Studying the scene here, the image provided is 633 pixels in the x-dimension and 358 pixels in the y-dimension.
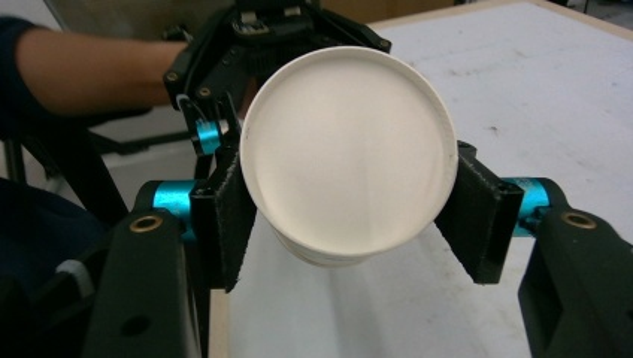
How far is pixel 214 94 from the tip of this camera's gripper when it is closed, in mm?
85

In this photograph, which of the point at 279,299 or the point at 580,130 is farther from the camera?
the point at 580,130

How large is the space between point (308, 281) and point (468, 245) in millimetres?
153

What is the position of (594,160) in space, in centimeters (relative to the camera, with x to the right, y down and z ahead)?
(23.0, -1.5, 26.5)

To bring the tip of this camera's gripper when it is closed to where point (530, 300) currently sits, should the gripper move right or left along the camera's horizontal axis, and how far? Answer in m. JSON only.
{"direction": "right", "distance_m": 0.040}

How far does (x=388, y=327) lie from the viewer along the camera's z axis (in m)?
0.192

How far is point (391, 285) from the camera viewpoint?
0.689 ft

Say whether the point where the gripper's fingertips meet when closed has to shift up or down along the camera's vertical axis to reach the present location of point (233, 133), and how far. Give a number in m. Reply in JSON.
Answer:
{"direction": "up", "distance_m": 0.027}

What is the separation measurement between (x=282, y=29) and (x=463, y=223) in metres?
0.151

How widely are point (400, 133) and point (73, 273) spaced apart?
0.273ft

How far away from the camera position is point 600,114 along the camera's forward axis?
307mm

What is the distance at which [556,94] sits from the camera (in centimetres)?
33.8

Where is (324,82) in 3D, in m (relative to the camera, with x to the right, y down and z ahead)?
(0.002, -0.027, 0.092)

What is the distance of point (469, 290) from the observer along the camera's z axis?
0.661ft

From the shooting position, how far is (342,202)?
0.086 metres

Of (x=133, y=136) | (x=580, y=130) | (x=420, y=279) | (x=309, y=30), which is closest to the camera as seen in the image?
(x=309, y=30)

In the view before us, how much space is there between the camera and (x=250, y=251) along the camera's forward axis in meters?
0.245

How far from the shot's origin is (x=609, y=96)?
0.324 m

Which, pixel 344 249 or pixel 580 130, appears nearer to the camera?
pixel 344 249

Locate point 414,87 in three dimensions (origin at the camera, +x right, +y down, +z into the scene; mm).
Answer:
(28, -26, 92)

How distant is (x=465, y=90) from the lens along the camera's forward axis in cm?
36.7

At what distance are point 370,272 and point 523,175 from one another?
15.4 centimetres

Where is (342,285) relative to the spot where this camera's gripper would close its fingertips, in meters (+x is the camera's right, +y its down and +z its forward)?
(0.009, 0.064, 0.102)

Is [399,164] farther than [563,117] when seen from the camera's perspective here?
No

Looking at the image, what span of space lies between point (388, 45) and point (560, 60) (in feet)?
1.056

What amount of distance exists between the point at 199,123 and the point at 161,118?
1580mm

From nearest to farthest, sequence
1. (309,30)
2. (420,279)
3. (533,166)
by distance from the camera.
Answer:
(309,30), (420,279), (533,166)
